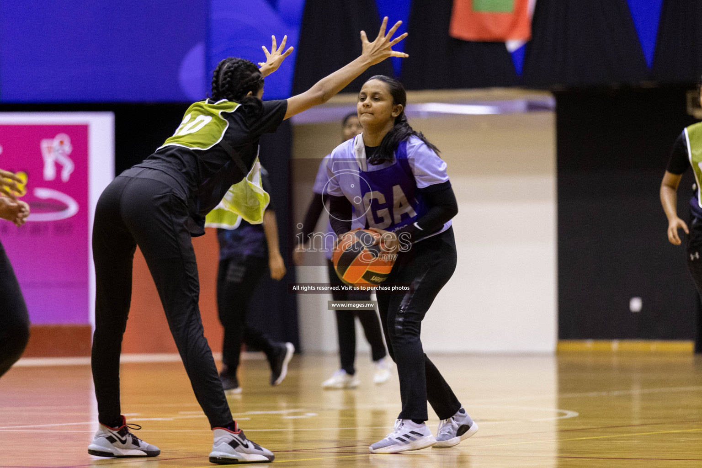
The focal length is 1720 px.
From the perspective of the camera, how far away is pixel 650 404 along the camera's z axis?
37.8 ft

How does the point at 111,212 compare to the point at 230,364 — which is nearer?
the point at 111,212

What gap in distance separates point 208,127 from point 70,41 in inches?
525

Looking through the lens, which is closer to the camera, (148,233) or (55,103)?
(148,233)

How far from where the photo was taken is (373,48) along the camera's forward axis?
25.4ft

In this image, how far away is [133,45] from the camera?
20.2m

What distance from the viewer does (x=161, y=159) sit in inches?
285

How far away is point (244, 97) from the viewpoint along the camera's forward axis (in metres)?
7.45

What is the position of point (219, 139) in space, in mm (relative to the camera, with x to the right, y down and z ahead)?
(-550, -395, 7187)

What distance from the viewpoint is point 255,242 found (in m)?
13.9

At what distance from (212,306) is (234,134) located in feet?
44.1

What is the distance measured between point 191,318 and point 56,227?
12363 millimetres

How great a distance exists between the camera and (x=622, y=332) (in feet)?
71.7

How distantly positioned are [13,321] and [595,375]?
33.5ft

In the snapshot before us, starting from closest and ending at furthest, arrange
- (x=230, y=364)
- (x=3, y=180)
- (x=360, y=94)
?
1. (x=3, y=180)
2. (x=360, y=94)
3. (x=230, y=364)

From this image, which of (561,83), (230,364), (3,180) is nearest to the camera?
(3,180)

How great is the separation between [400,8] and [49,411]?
10090 mm

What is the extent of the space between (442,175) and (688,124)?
13752 millimetres

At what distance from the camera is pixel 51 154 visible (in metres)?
19.1

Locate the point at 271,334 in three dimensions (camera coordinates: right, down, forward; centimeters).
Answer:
(-101, 127, 2181)

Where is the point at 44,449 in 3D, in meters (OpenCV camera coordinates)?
(-1.41, 0.99, 7.94)

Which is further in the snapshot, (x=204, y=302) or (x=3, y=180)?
(x=204, y=302)

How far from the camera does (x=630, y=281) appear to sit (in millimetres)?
21719
